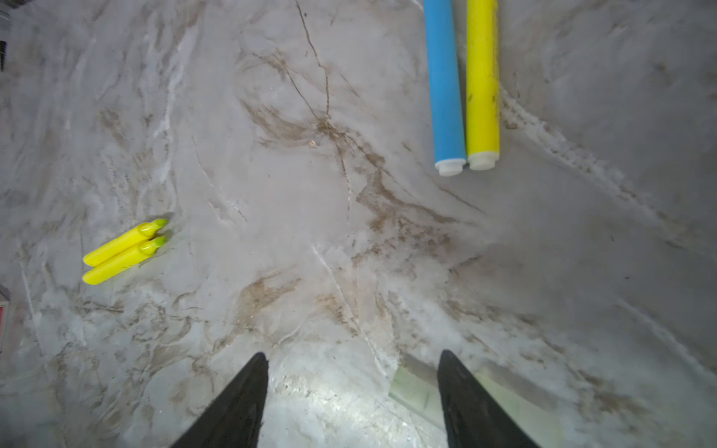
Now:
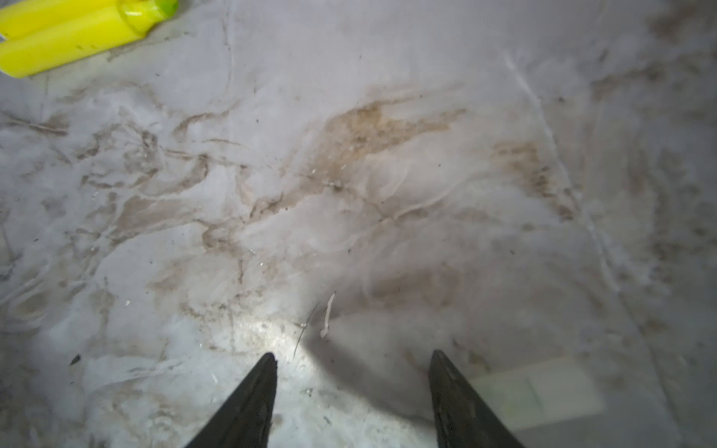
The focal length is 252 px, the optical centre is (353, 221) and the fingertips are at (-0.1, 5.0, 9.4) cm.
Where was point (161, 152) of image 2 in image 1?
[167, 317]
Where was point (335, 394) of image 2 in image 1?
out of view
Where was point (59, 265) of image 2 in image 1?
[126, 392]
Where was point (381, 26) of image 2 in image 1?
[257, 236]
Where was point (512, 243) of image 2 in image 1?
[333, 352]
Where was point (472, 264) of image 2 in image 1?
[317, 367]
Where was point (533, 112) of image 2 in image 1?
[329, 276]
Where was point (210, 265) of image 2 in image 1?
[197, 383]
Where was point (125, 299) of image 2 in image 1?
[159, 409]
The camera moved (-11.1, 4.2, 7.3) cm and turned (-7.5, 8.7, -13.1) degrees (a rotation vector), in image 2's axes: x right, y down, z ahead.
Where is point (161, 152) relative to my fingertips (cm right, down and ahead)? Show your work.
Match in image 1: (167, 317)
Lens distortion: small, but non-square pixels can throw off triangulation
Depth by eye: about 12.9 cm
Right of the camera: about -9.8 cm
Down from the camera: about -3.3 cm
From the fingertips = (right, down, depth) - fingertips = (-9.8, -3.3, 12.9) - (-0.1, 5.0, 9.4) = (-9.7, -8.3, 3.5) cm
Is that point where the fingertips would close? no
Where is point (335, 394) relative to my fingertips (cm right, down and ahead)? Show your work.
Match in image 1: out of view, so can't triangulate
Depth by eye: about 10.6 cm
Right of the camera: about -0.7 cm
Down from the camera: about 6.8 cm
From the fingertips = (right, down, depth) - fingertips = (-0.7, 6.8, 10.6) - (-0.1, 5.0, 9.4) = (-0.6, 1.8, 1.2) cm
Is that point where the fingertips would close? no
